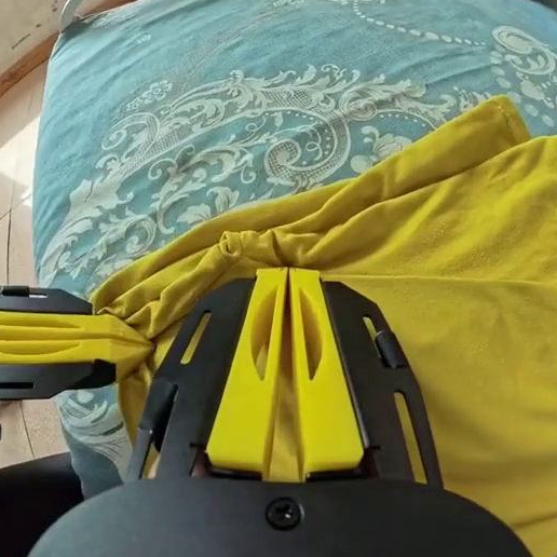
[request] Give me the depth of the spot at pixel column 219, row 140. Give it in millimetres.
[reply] ~318 millimetres.
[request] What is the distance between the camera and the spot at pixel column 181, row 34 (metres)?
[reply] ~0.42 metres.
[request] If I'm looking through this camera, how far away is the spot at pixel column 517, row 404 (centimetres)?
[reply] ~19 centimetres.
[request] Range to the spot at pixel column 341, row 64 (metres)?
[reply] ~0.34 metres.
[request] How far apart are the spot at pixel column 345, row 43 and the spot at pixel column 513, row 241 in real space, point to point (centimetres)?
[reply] ~35 centimetres.
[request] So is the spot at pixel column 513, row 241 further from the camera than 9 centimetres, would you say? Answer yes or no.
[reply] Yes.
